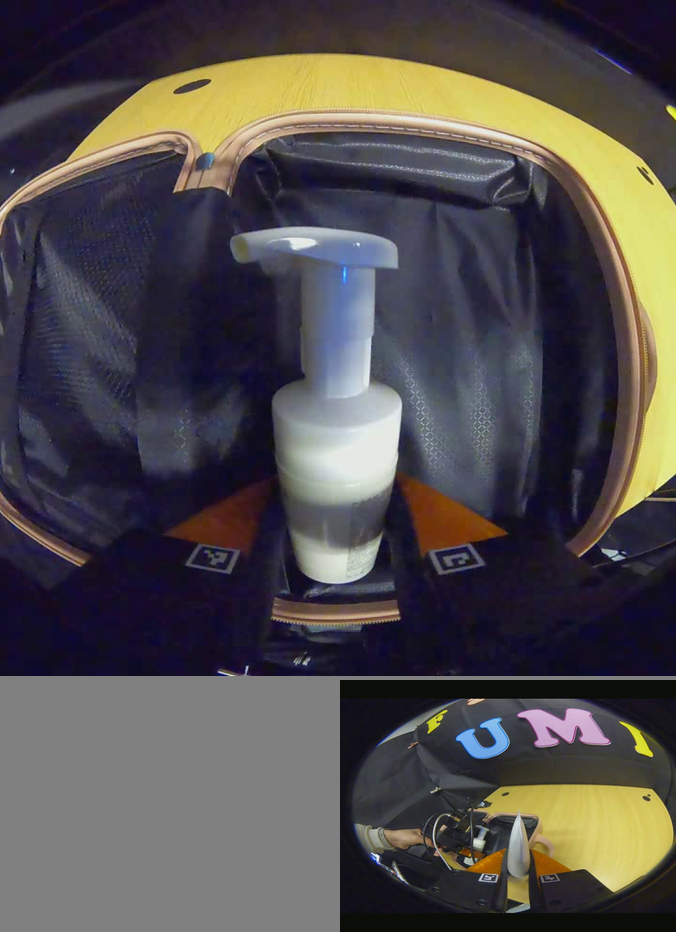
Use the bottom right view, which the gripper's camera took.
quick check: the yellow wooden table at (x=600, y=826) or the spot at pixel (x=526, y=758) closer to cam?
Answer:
yellow wooden table at (x=600, y=826)
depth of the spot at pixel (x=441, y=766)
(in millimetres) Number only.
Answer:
589
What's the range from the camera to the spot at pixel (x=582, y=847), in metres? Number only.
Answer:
0.246
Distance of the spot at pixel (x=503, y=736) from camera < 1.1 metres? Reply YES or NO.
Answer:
YES
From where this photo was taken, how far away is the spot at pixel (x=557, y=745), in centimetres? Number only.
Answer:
41.4
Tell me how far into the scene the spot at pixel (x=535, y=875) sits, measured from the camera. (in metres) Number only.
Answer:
0.074
